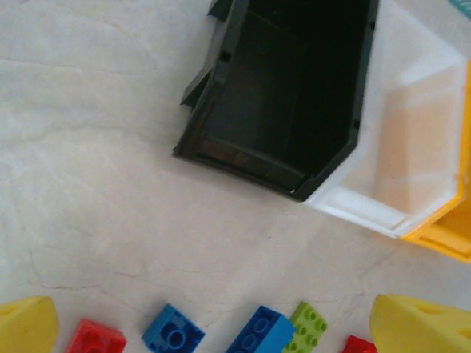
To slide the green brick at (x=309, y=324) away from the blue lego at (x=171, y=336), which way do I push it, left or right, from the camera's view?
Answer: right
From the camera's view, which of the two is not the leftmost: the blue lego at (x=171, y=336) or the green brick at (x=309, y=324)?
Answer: the green brick
